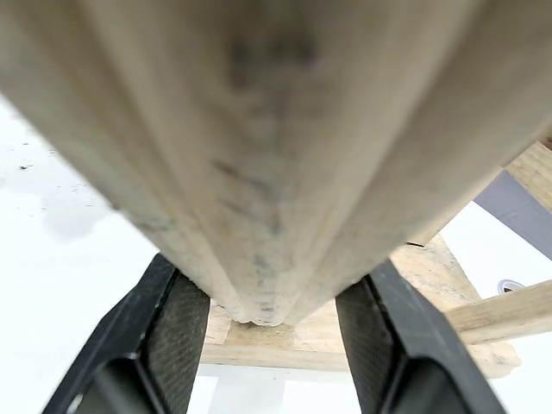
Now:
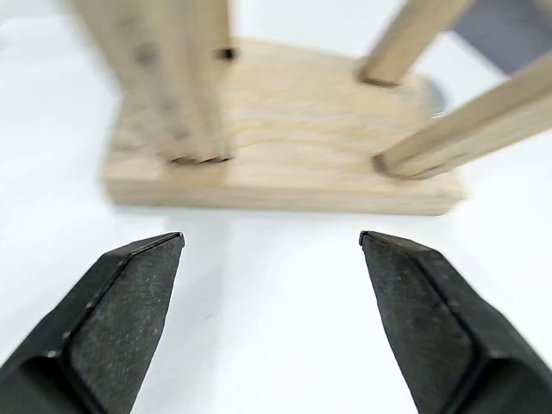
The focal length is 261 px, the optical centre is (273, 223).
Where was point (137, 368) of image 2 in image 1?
on the gripper
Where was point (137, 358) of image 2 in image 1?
on the gripper
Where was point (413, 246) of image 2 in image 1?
on the gripper
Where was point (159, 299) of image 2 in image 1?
on the gripper
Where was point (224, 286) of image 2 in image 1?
out of view
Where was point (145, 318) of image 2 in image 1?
on the gripper
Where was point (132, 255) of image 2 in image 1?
on the gripper
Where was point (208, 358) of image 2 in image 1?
out of view
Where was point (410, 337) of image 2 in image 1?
on the gripper
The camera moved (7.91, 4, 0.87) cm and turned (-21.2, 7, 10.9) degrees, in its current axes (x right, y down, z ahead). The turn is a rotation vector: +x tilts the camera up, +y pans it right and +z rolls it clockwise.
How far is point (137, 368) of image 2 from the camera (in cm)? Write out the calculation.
Match in image 1: it moves with the camera, so can't triangulate
Depth: about 7.0 cm
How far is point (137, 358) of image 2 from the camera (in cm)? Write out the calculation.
Match in image 1: it moves with the camera, so can't triangulate
Depth: about 7.0 cm
